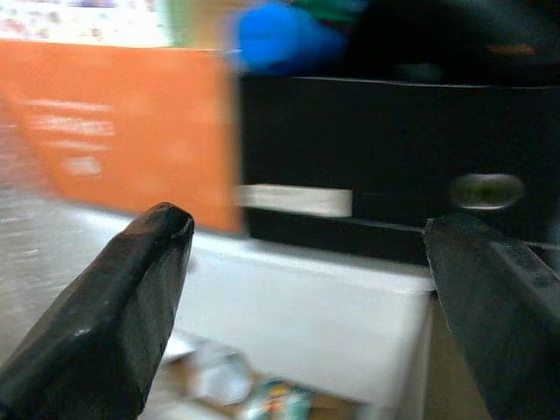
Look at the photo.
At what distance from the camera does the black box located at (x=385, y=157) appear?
8.3 inches.
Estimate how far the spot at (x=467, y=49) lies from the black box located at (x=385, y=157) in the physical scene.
2.7 inches.
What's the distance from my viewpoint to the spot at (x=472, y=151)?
7.6 inches.
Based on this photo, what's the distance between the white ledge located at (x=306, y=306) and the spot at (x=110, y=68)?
9.3 inches.
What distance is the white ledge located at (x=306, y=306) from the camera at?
11.8 inches.
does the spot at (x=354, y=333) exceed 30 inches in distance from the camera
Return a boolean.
False
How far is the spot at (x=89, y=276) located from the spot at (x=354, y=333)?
10.6 inches.
